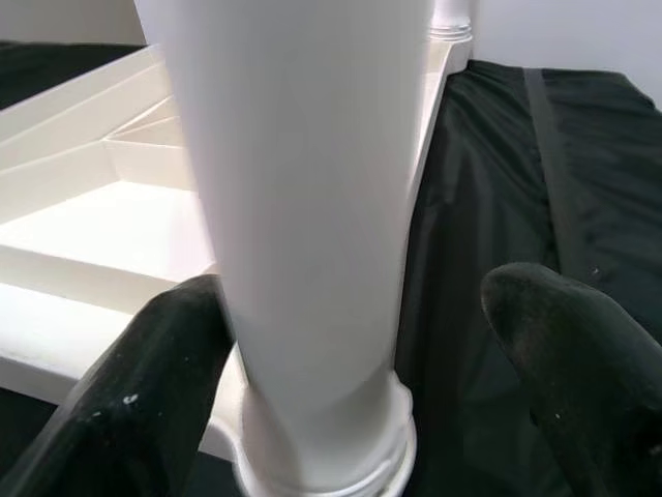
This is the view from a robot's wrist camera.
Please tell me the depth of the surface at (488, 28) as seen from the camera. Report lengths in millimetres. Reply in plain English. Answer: The distance from the camera to the surface at (488, 28) is 495 millimetres.
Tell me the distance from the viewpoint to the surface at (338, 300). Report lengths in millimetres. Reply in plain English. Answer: The distance between the lens and the surface at (338, 300) is 67 millimetres.
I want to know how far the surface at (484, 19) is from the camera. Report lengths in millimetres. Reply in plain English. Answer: Looking through the camera, the surface at (484, 19) is about 491 millimetres away.
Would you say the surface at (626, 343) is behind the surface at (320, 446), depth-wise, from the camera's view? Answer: No
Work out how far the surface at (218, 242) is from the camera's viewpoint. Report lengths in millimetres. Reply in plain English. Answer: The distance between the lens and the surface at (218, 242) is 68 millimetres.
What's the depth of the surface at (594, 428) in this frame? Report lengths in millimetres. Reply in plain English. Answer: The surface at (594, 428) has a depth from the camera of 63 millimetres.
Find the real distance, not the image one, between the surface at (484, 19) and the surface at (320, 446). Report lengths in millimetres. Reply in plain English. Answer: distance from the surface at (484, 19) to the surface at (320, 446) is roughly 539 millimetres
